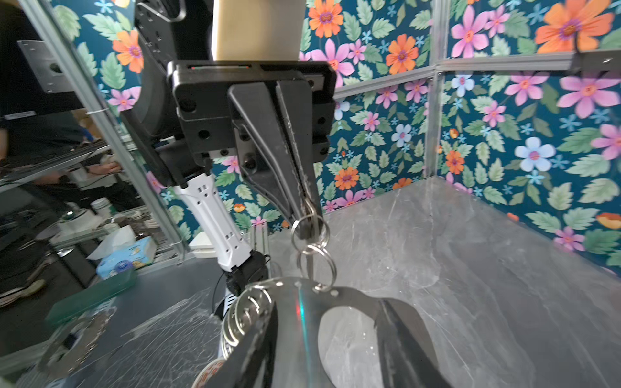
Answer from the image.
Between the spot at (582, 76) and the spot at (99, 345), the one that lies farther from the camera is the spot at (99, 345).
Between the spot at (391, 355) and the spot at (172, 181), the one that lies farther from the camera is the spot at (172, 181).
Between the spot at (427, 164) and the spot at (233, 246), the one that lies farther from the camera is the spot at (427, 164).
